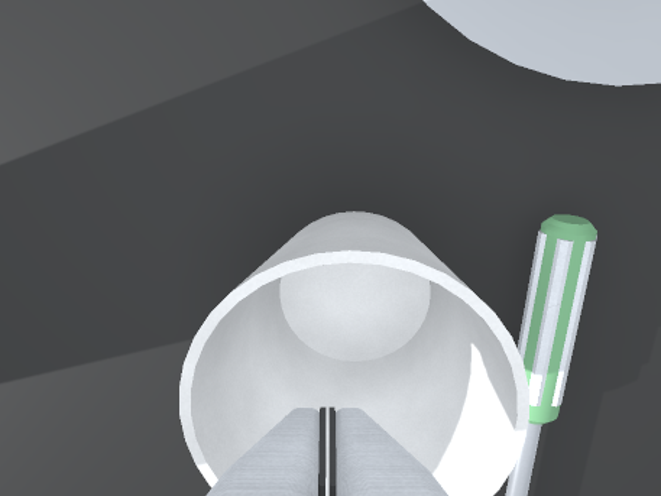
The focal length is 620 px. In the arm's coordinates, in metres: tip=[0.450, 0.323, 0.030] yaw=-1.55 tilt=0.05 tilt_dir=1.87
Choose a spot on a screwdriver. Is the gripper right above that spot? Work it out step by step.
Screwdriver: pixel (548, 339)
Going straight down, the gripper lands at: (337, 307)
Gap right in the picture ≈ 0.075 m
Gap up in the picture ≈ -0.004 m
Picture right, in the arm's axes = (cos(yaw), sin(yaw)) = (cos(-1.55), sin(-1.55)) = (0.021, -1.000)
Picture up, in the arm's axes = (-sin(yaw), cos(yaw)) = (1.000, 0.021)
Move = gap right × picture right + gap up × picture up = 0.075 × (0.021, -1.000) + (-0.004) × (1.000, 0.021) = (-0.002, -0.075) m
Target = tip + move = (0.450, 0.323) + (-0.002, -0.075) = (0.448, 0.248) m
Length of the move = √((-0.002)² + (-0.075)²) = 0.075 m
Lined up (within 0.02 m)? 0.075 ≥ 0.02, so no
